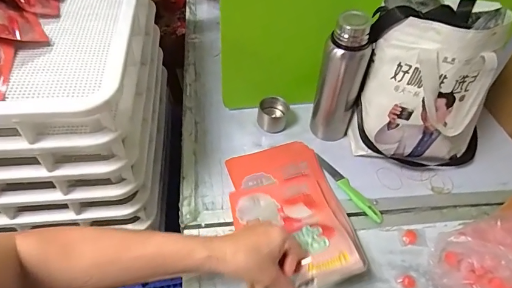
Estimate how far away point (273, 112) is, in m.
0.73
